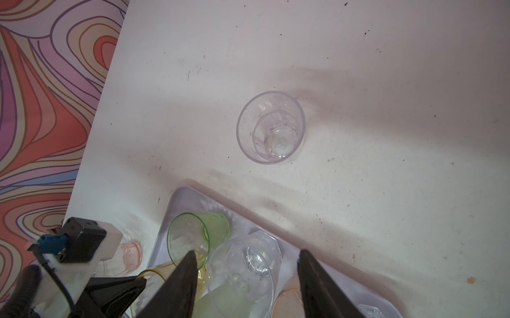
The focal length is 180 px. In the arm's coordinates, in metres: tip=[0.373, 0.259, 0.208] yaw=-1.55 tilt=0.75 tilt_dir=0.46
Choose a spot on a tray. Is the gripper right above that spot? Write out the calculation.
Tray: at (188, 200)
Spot straight below the gripper: (294, 219)
Error right in the image ≈ -0.201 m
Error up in the image ≈ 0.025 m
Image right, in the arm's axes = (cos(yaw), sin(yaw)) = (cos(-1.55), sin(-1.55)) = (0.021, -1.000)
Image up, in the arm's axes = (-sin(yaw), cos(yaw)) = (1.000, 0.021)
Move = error right · image right + error up · image up = -0.201 · (0.021, -1.000) + 0.025 · (1.000, 0.021) = (0.021, 0.202) m
Target = tip + move = (0.373, 0.259) + (0.021, 0.202) = (0.394, 0.461) m
Length of the move = √(0.021² + 0.202²) = 0.203 m
Lined up (within 0.02 m)? 0.203 ≥ 0.02, so no
